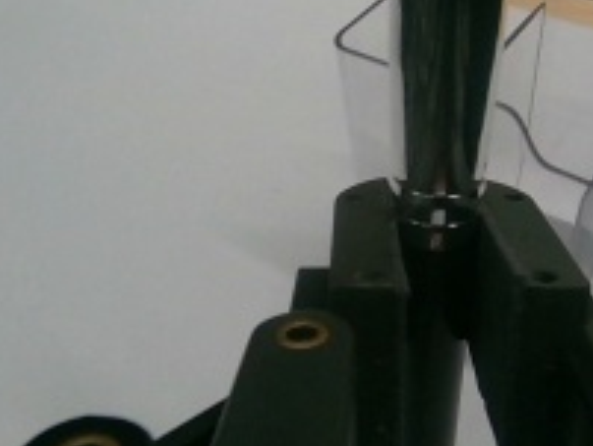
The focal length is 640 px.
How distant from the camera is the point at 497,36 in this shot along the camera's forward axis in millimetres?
80

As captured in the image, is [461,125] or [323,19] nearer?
[461,125]

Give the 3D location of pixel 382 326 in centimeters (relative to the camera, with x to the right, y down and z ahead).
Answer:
(1.0, 1.2, 7.6)

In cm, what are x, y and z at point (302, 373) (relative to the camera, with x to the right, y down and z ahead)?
(0.1, 1.5, 6.6)

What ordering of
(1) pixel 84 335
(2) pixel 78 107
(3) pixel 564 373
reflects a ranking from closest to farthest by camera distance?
(3) pixel 564 373 < (1) pixel 84 335 < (2) pixel 78 107

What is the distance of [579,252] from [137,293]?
176 mm

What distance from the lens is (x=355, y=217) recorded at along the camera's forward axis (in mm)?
95

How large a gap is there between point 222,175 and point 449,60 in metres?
0.235

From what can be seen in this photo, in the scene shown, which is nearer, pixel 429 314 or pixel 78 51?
pixel 429 314

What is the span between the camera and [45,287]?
28.4 centimetres

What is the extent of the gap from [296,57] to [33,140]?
0.479 ft

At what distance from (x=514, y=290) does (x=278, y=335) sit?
28 mm

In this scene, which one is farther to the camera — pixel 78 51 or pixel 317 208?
pixel 78 51

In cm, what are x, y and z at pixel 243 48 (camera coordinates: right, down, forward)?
(-3.0, -10.1, 37.5)

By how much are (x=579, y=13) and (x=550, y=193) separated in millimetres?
67

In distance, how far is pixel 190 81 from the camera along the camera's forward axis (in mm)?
363

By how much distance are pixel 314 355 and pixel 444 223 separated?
33mm

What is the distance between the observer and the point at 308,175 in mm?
301

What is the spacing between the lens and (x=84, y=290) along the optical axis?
0.917 ft

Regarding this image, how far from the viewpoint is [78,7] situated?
1.425 ft

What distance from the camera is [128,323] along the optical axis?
0.867ft

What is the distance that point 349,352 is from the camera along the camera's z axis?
0.226 ft

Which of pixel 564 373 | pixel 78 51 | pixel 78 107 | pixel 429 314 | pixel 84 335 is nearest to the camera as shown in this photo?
pixel 564 373
